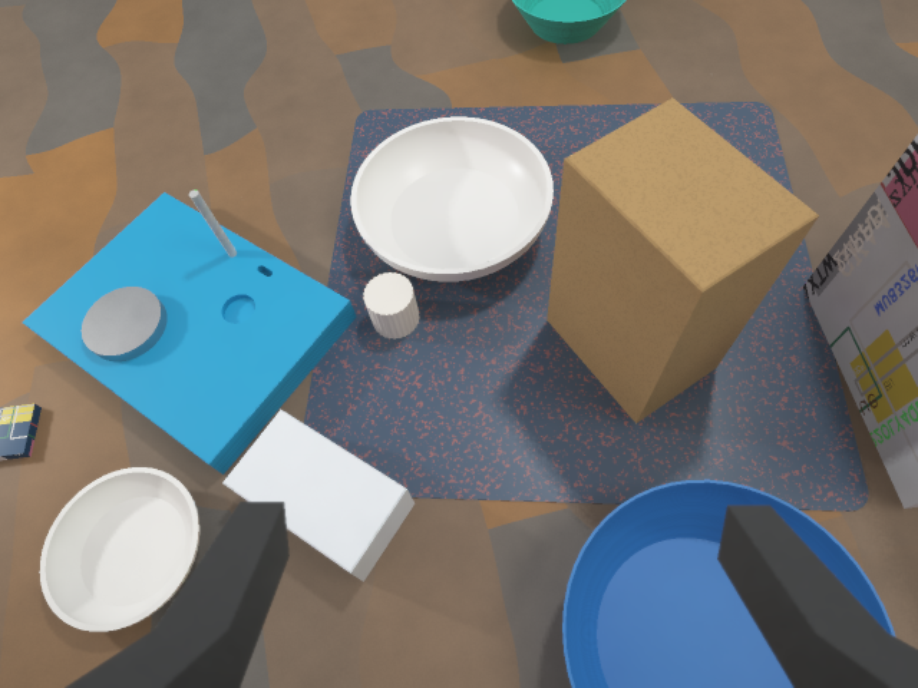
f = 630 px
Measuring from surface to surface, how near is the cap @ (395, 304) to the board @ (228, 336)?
10 mm

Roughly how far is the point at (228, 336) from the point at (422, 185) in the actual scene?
151 mm

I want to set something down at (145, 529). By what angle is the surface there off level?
0 deg

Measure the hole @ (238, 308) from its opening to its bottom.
4 mm

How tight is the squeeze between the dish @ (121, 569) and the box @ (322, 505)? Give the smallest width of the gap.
19 mm

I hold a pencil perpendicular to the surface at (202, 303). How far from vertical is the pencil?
0 deg

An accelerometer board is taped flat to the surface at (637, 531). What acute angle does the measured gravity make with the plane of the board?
30 deg

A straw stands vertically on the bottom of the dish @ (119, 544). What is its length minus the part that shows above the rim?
12 mm

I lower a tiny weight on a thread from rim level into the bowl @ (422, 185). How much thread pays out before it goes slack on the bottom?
24 mm

